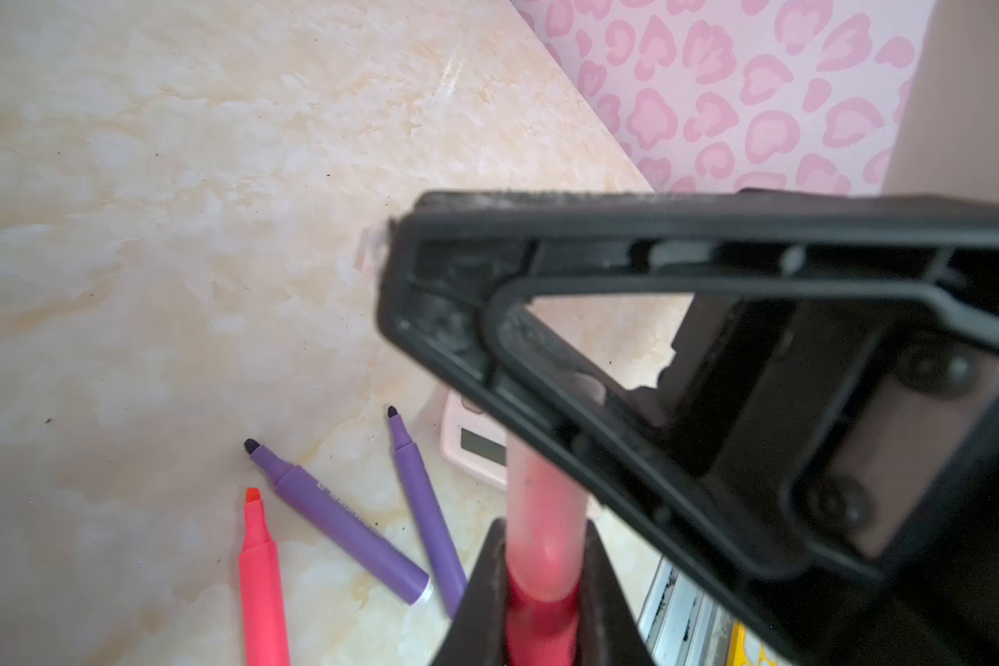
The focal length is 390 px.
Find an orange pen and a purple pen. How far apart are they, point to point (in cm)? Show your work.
Orange pen: at (259, 568), depth ≈ 18.1 cm
Purple pen: at (301, 491), depth ≈ 20.1 cm
Gap across the image ≈ 2.6 cm
Depth gap = 20.1 - 18.1 = 2.0 cm
Distance = sqrt(gap across the image^2 + depth gap^2) = sqrt(2.6^2 + 2.0^2) = 3.3 cm
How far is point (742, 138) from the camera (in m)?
0.61
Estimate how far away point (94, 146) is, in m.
0.23
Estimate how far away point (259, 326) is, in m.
0.23
